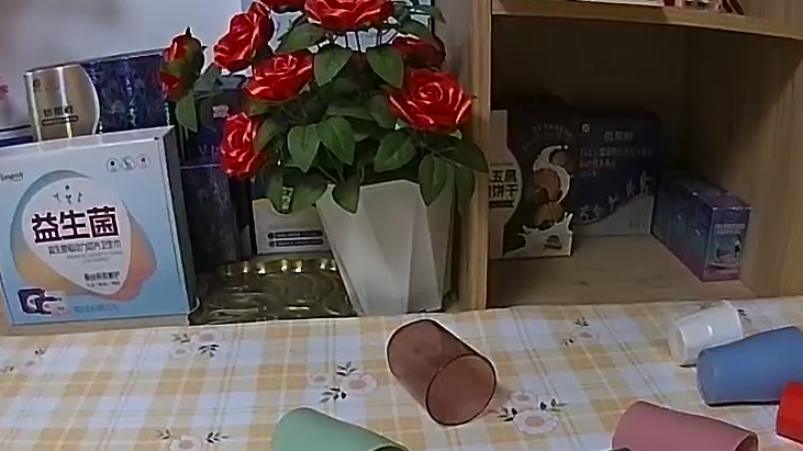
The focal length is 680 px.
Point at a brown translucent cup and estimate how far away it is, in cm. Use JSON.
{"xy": [431, 362], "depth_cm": 57.7}
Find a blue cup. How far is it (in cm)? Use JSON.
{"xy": [748, 372], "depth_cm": 57.0}
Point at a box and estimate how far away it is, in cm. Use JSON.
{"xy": [82, 224], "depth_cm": 78.1}
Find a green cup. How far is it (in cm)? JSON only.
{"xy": [333, 447], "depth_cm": 46.8}
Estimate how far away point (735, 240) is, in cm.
88.2
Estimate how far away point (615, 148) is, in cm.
100.0
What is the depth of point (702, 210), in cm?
89.6
